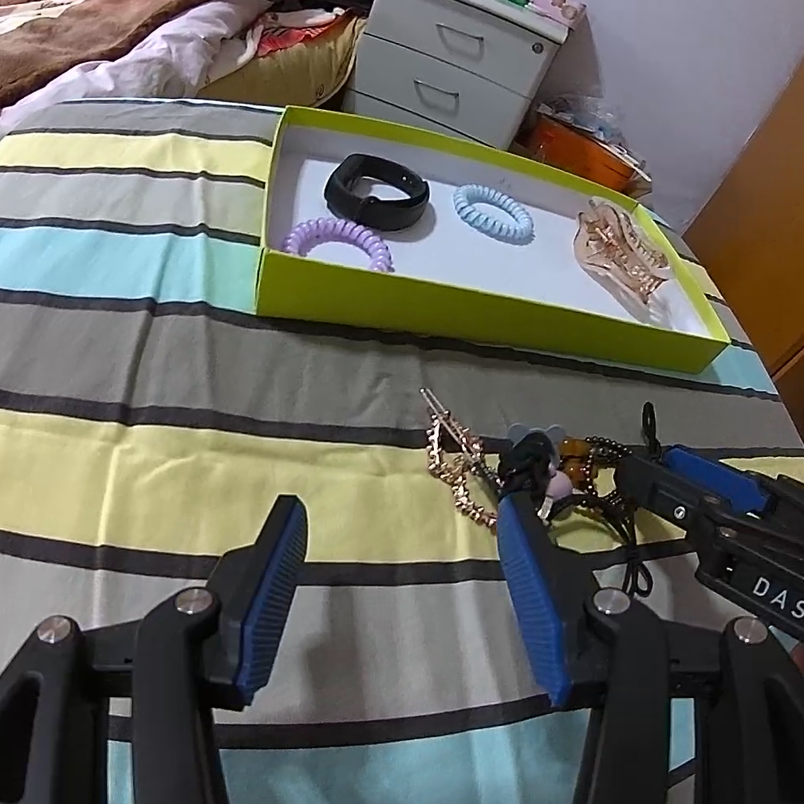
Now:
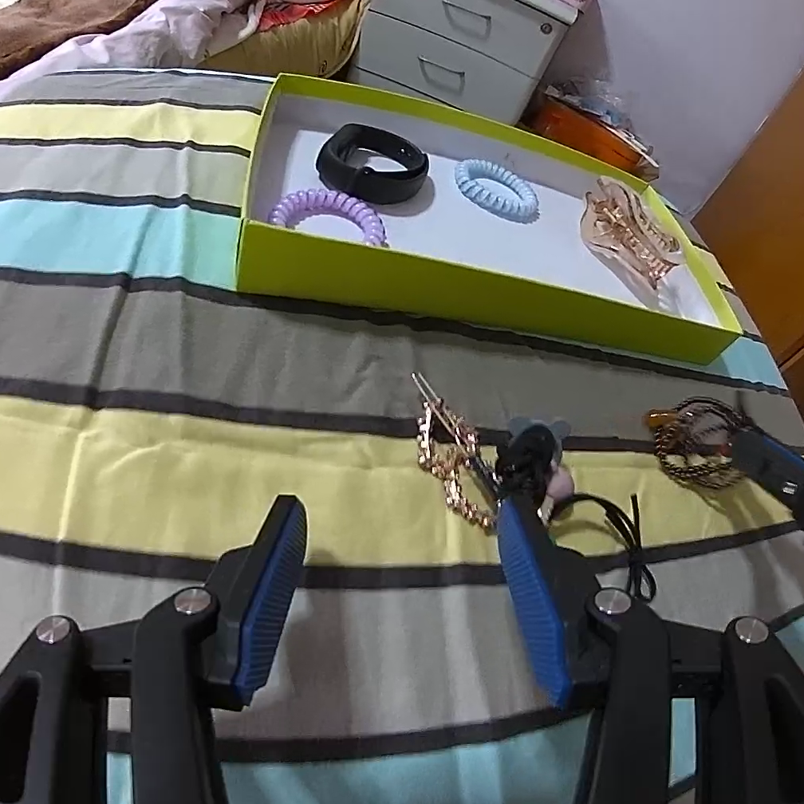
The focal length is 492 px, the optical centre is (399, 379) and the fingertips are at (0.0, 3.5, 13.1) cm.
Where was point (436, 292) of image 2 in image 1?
[440, 313]
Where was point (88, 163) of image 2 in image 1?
[106, 192]
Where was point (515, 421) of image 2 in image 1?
[515, 430]
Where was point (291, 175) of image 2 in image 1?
[301, 203]
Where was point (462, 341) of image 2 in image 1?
[465, 358]
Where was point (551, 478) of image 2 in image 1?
[550, 480]
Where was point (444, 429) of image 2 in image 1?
[451, 438]
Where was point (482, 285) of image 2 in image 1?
[483, 306]
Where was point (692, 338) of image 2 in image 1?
[683, 349]
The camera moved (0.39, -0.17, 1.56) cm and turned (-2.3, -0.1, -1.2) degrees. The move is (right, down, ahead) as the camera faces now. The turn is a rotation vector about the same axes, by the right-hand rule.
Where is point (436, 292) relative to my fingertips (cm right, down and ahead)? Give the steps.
Same point in image 1: (440, 313)
Lens distortion: small
Without the rotation = (440, 313) rotated by (2.3, 0.1, 1.2) degrees = (443, 294)
Shift in x = 443 − 436 = 7 px, too small to triangulate
Depth by eye ≈ 19.1 cm
Right of the camera = (x − centre x) × depth ÷ focal length = (436 − 399) × 19.1 ÷ 492 = 1.4 cm
Down from the camera = (y − centre y) × depth ÷ focal length = (292 − 379) × 19.1 ÷ 492 = -3.4 cm
Offset = (right, down, depth) − fingertips = (1.4, -3.4, 19.1) − (0.0, 3.5, 13.1) = (1.4, -6.9, 6.0) cm
Would closing now pinch that exact spot? no
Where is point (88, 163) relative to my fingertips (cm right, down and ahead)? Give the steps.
Same point in image 1: (106, 192)
Lens distortion: too large to triangulate
Depth by eye ≈ 19.6 cm
Right of the camera ≈ -15.8 cm
Down from the camera ≈ -11.0 cm
Offset = (right, down, depth) − fingertips = (-15.8, -11.0, 19.6) − (0.0, 3.5, 13.1) = (-15.8, -14.5, 6.5) cm
Would closing now pinch that exact spot? no
